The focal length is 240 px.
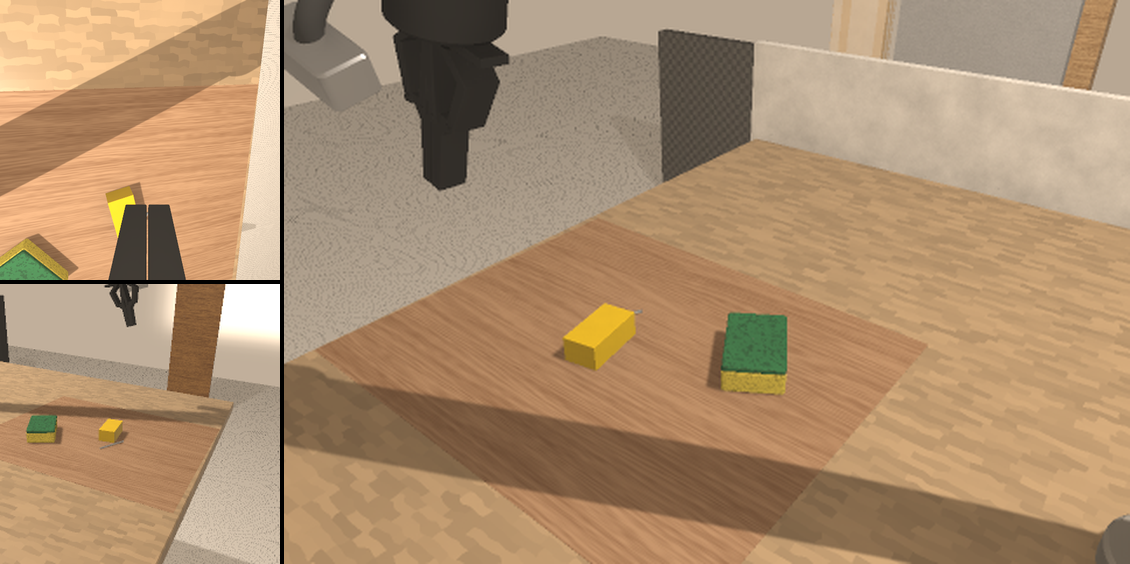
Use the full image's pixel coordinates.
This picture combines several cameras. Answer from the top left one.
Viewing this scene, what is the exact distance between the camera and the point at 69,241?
368 mm

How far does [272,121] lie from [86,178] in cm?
153.6

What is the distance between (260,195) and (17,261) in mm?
1749

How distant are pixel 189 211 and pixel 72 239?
0.639ft

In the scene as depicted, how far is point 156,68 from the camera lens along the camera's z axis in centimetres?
32.4

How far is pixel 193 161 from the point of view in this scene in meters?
0.383

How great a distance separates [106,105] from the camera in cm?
32.2

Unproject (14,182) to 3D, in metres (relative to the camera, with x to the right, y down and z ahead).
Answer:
(-0.164, 0.055, 0.322)

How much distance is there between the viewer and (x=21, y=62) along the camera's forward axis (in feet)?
0.930

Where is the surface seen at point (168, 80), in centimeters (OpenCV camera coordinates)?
(4.0, -8.3, 33.3)

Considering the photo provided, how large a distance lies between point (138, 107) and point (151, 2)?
0.131 meters

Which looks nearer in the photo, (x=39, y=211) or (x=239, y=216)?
(x=39, y=211)

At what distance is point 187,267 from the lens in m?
0.449

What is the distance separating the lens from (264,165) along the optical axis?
1635 millimetres

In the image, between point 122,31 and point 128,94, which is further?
point 128,94

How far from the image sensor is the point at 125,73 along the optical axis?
31.6 centimetres

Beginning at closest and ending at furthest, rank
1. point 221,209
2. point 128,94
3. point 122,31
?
point 122,31
point 128,94
point 221,209
